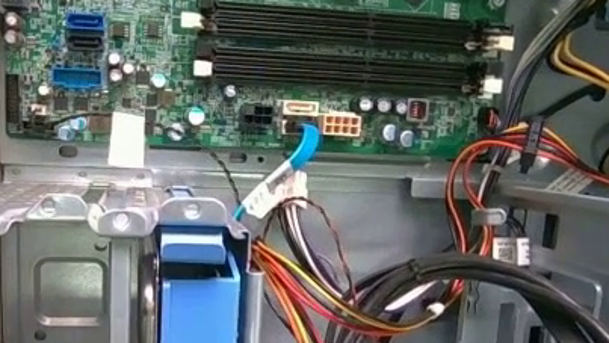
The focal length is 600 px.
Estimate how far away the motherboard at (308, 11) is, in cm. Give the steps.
Real span ~ 25.2 cm
Edges: (0, 7), (503, 14)
Apparent span = sqrt((503 - 0)**2 + (14 - 7)**2) = 503 px
Depth = focal length * real span / apparent span = 600 * 25.2 / 503 = 30.1 cm
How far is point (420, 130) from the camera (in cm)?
31.5
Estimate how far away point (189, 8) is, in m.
0.29
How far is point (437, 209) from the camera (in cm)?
33.6
